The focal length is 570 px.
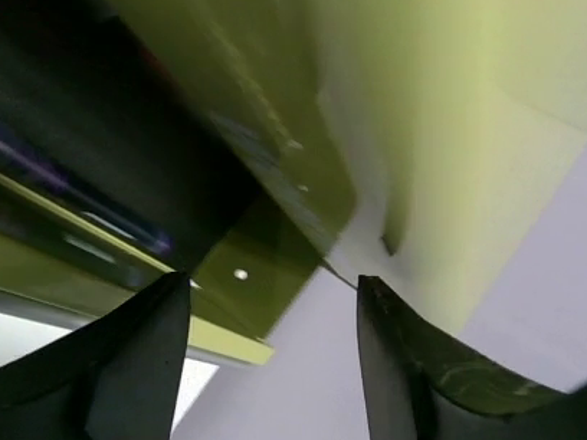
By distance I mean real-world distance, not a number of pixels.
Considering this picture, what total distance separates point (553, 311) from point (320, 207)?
1.784 ft

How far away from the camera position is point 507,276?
2.078 feet

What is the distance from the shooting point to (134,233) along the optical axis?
238 millimetres

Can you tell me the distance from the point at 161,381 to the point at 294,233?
0.18m

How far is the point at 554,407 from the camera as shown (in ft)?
0.13

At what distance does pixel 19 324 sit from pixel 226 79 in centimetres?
29.4

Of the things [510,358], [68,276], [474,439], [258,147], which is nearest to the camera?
[474,439]

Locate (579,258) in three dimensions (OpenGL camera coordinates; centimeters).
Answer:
(31.5, -4.2, -62.1)

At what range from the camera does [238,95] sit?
0.10 metres

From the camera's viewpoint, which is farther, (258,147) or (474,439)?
(258,147)

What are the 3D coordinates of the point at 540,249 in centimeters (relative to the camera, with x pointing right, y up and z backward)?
(27.7, -3.3, -63.3)

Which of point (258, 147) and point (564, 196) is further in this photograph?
point (564, 196)

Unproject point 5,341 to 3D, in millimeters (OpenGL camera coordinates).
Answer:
(-171, -72, -332)

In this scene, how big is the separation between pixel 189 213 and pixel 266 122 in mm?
165

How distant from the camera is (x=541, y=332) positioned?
1.991ft

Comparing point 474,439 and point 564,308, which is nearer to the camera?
point 474,439

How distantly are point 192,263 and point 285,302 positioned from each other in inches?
2.05

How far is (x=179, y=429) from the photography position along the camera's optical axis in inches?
26.41

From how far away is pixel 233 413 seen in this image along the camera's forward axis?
2.169 feet

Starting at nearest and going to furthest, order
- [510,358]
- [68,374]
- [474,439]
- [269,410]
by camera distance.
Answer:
[474,439]
[68,374]
[510,358]
[269,410]

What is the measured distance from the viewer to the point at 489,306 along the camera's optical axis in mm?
629

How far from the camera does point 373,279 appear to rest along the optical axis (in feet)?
0.45

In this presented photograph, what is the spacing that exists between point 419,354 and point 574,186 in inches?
24.98
